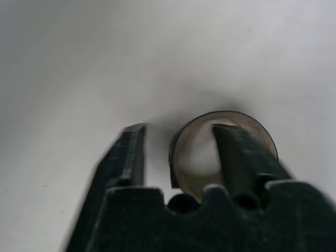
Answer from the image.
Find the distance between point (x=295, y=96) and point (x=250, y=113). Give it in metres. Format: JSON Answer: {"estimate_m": 0.028}
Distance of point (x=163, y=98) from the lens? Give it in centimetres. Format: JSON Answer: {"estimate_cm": 11.2}
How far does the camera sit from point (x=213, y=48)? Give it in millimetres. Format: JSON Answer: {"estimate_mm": 114}
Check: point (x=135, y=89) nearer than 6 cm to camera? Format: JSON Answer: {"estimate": false}
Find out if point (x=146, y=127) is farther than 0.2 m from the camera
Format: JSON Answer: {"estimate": false}
